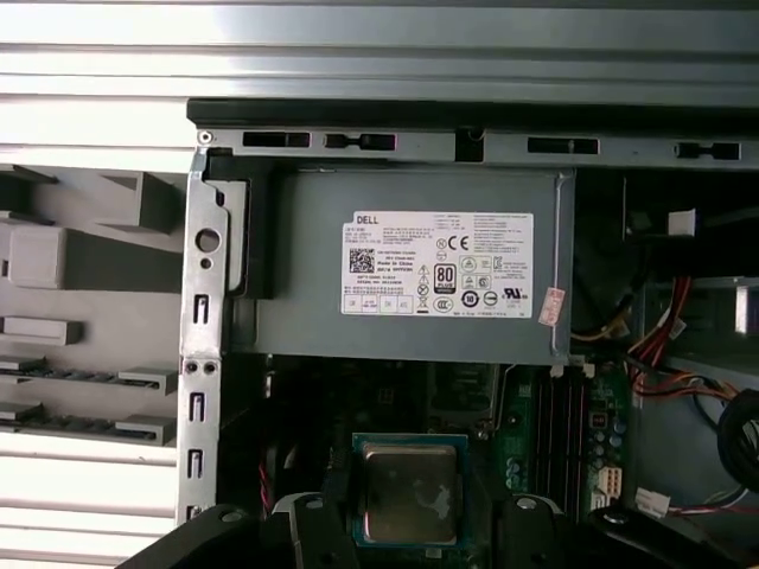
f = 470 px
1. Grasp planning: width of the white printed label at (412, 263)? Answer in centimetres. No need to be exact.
Maybe 4 centimetres.
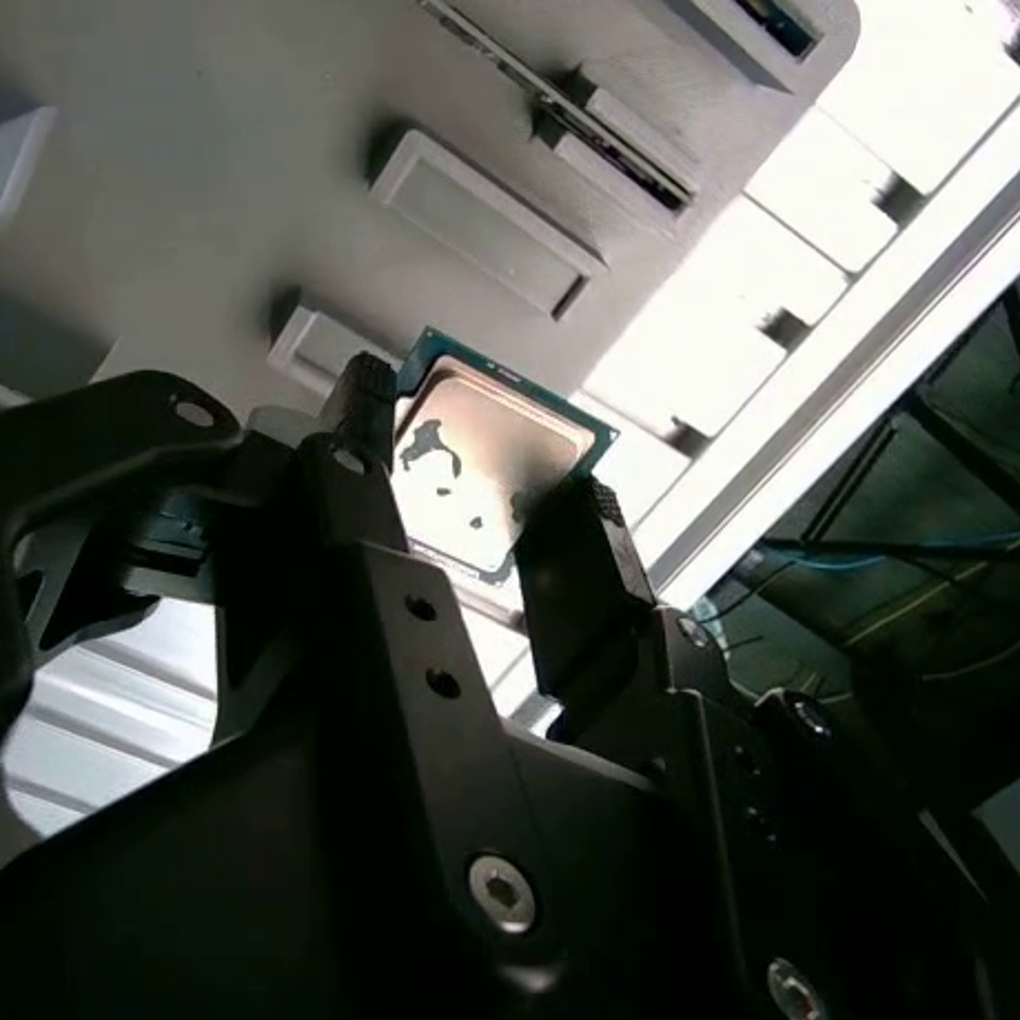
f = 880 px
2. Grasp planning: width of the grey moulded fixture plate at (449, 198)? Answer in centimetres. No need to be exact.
Maybe 2 centimetres.
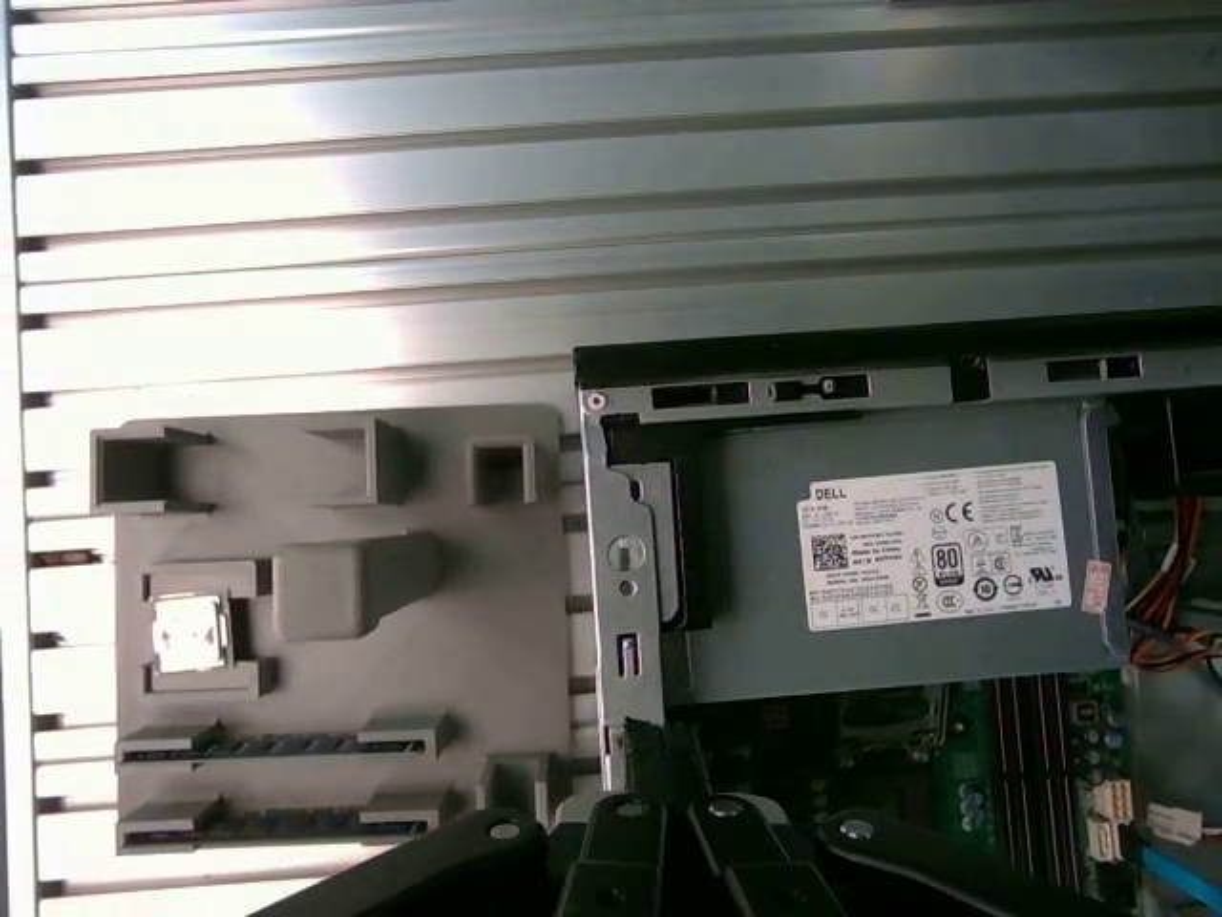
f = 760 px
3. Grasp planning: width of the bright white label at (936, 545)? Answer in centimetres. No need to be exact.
Maybe 4 centimetres.
